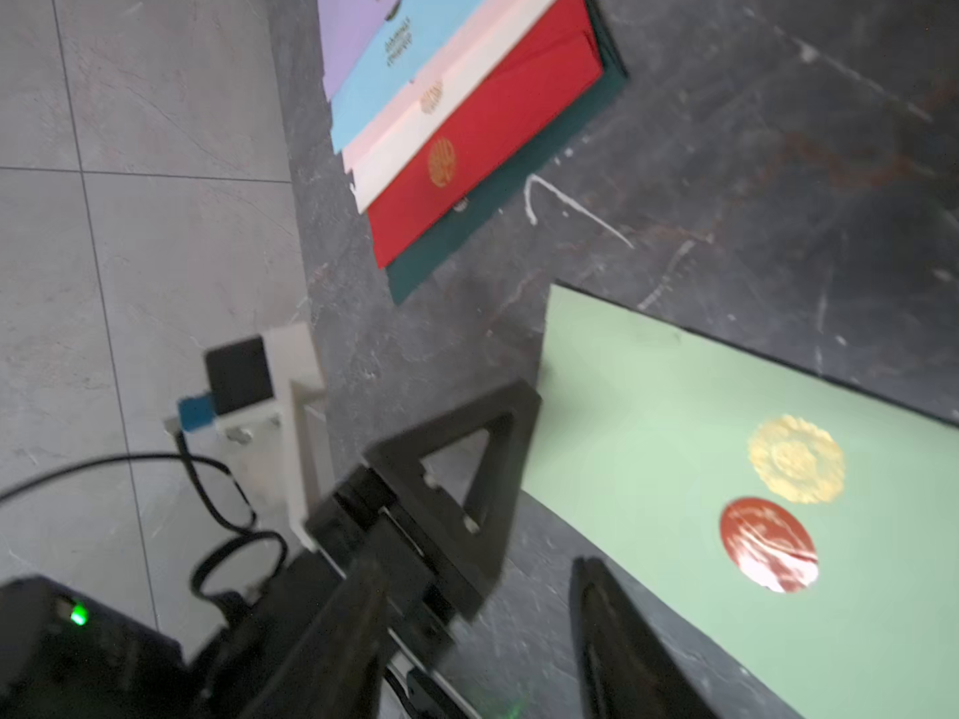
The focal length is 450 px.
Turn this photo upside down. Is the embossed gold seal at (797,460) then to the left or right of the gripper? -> left
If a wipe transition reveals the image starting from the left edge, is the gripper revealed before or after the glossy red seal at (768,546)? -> before
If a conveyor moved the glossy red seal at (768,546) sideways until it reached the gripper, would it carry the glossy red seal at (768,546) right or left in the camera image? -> left
